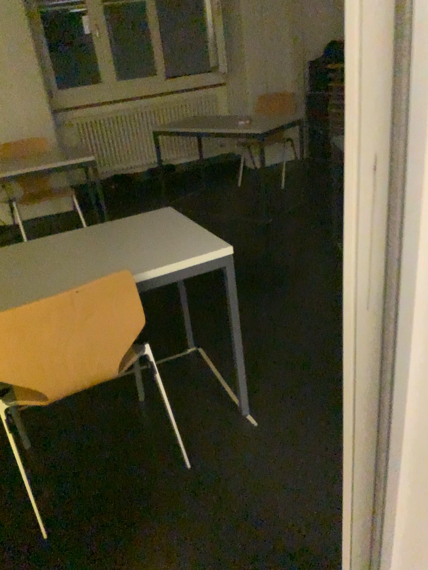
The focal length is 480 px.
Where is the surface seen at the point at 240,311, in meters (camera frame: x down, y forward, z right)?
(0.18, 2.63, 0.15)

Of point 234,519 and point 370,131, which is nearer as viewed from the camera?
point 370,131

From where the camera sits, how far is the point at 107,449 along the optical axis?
1.81m

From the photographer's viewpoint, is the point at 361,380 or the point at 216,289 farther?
the point at 216,289

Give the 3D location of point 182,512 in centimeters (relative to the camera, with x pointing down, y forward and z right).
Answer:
(75, 153, -10)

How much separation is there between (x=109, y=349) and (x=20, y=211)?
2.87 m

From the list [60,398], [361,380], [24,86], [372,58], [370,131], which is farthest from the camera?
[24,86]

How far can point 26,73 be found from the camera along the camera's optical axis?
168 inches

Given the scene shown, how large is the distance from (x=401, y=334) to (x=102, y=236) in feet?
4.66

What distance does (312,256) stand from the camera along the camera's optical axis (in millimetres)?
3150

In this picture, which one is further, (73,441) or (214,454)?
(73,441)

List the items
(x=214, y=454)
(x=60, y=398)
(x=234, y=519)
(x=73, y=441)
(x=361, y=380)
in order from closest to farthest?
(x=361, y=380)
(x=234, y=519)
(x=214, y=454)
(x=73, y=441)
(x=60, y=398)

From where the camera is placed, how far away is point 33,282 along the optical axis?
1464mm

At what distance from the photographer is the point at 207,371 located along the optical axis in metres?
2.20

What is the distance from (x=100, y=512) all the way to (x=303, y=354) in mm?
1104

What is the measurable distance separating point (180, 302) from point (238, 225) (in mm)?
1668

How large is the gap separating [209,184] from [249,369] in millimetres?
3052

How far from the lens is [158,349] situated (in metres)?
2.38

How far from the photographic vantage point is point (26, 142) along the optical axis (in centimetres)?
442

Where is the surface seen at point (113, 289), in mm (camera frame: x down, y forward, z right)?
(30, 1327, -277)

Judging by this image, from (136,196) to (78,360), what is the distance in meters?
3.63

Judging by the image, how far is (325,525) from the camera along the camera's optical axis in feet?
4.72

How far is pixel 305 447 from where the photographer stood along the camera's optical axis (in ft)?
5.63
